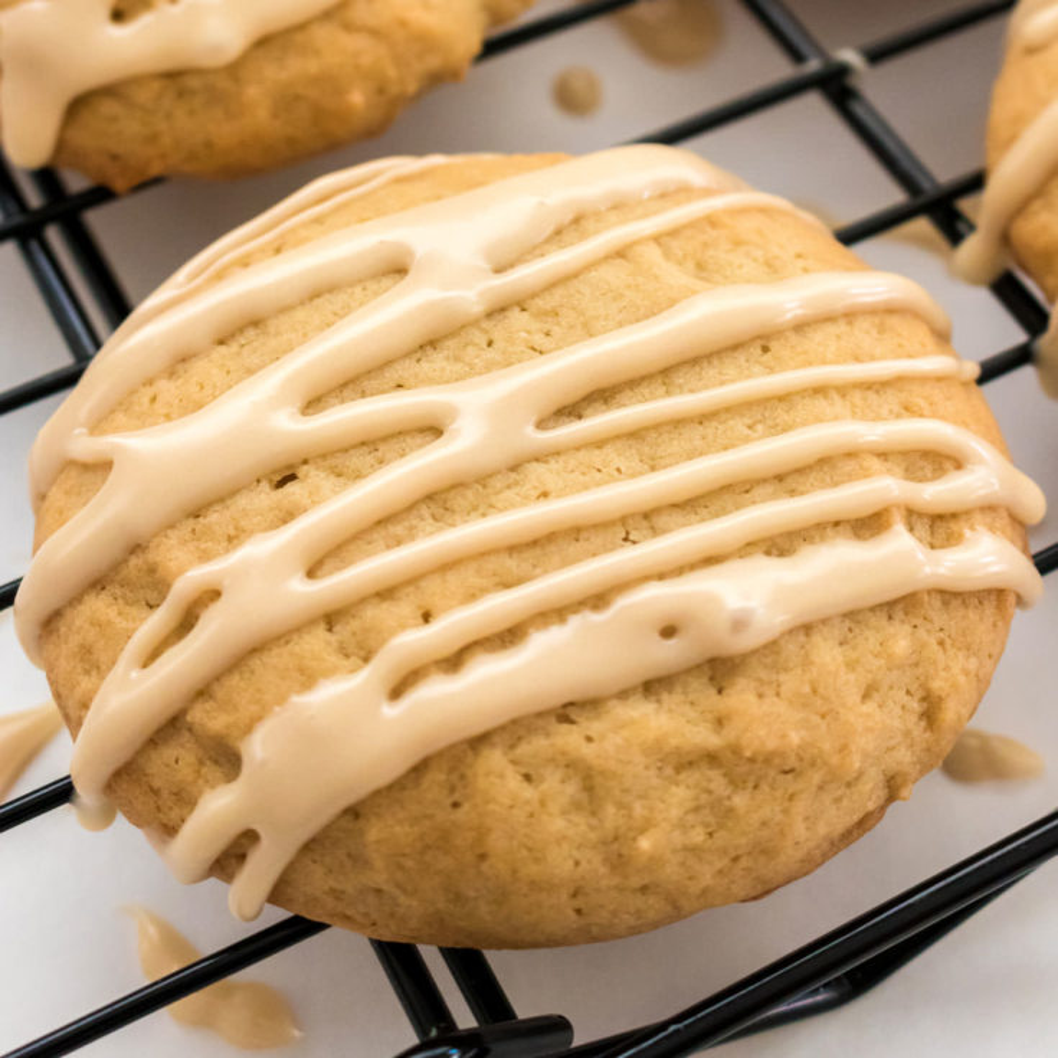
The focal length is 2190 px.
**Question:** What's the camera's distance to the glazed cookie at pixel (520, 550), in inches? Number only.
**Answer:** 6.0

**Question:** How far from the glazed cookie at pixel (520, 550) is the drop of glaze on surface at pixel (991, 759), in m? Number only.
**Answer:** 0.052

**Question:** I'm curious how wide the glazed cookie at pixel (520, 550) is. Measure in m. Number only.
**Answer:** 0.072

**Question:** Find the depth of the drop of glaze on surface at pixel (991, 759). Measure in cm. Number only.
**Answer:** 18.1

